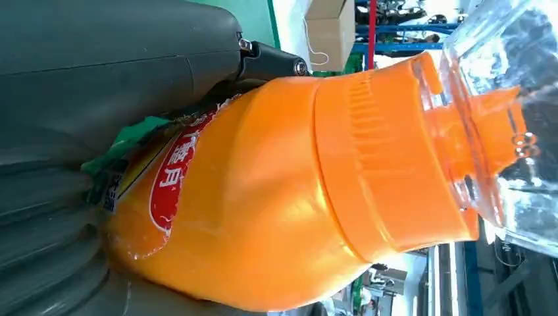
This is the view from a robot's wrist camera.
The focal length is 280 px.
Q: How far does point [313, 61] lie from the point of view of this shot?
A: Estimated at 109.9cm.
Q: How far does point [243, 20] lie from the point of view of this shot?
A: Estimated at 61.3cm.
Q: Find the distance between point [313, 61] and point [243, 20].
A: ~53.3cm
